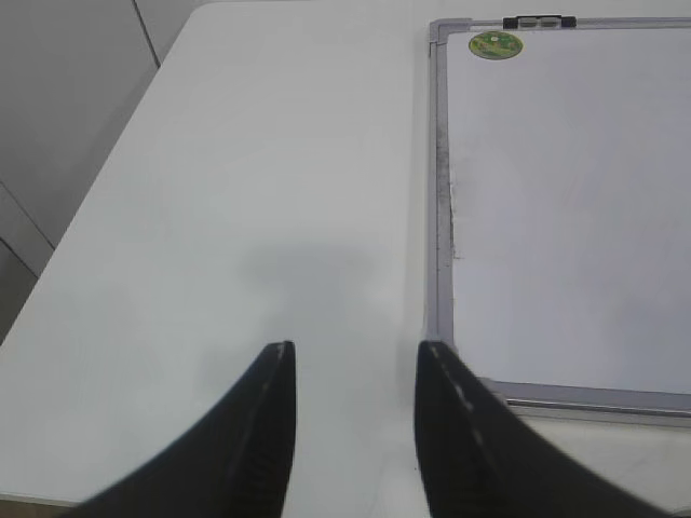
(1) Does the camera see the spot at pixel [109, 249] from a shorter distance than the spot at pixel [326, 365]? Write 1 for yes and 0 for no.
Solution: 0
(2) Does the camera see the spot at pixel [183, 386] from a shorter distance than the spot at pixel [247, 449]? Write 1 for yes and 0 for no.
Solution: 0
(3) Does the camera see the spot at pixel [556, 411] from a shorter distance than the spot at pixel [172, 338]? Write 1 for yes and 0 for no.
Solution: 1
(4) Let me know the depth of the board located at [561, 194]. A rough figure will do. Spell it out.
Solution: Forty-three centimetres
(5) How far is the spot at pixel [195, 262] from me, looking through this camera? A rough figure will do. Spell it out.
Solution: Forty-two centimetres
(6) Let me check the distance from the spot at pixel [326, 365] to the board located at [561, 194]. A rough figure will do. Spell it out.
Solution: Twenty-four centimetres
